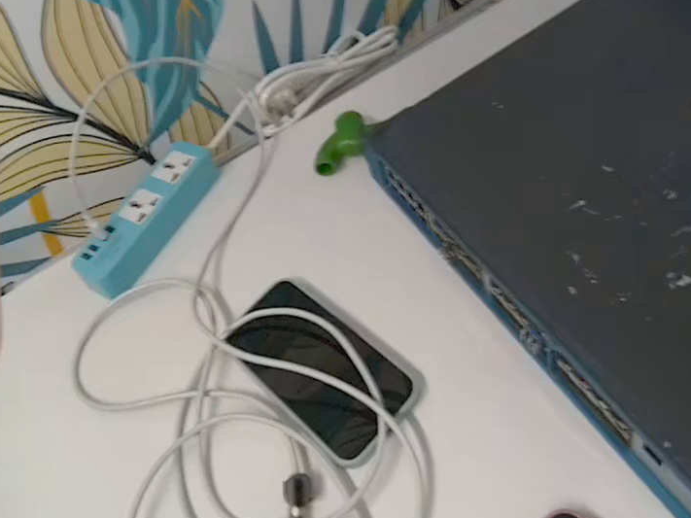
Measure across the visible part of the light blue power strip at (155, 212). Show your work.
Actual span ~ 16.0 cm
Opposite edges: (90, 286), (208, 153)
Apparent span = sqrt((208 - 90)**2 + (286 - 153)**2) = 178 px
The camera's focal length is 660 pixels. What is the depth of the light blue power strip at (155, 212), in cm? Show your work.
Depth = focal length * actual span / apparent span = 660 * 16.0 / 178 = 59.3 cm
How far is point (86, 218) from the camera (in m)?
0.715
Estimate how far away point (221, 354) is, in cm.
51.5
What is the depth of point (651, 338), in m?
0.372
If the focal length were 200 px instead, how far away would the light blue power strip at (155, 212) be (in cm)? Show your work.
Depth = focal length * actual span / apparent span = 200 * 16.0 / 178 = 18.0 cm
